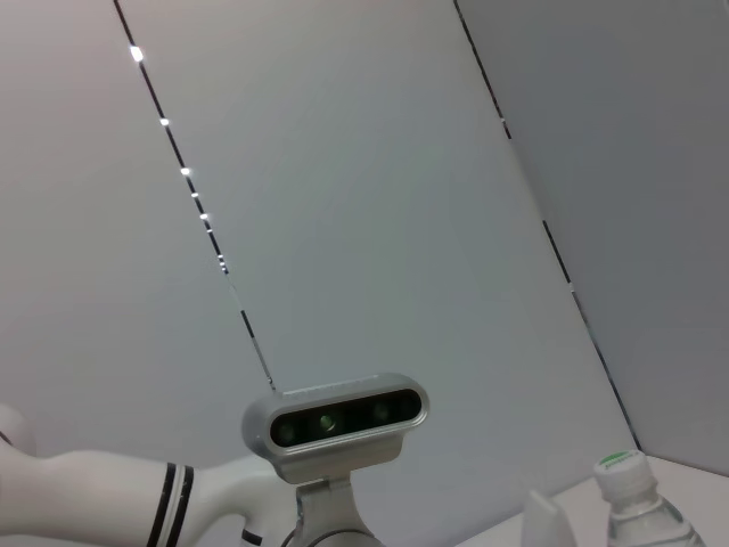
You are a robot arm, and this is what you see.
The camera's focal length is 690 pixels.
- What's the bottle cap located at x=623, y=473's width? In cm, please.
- Somewhere near 3.0 cm.
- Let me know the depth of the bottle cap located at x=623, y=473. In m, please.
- Around 0.395 m.
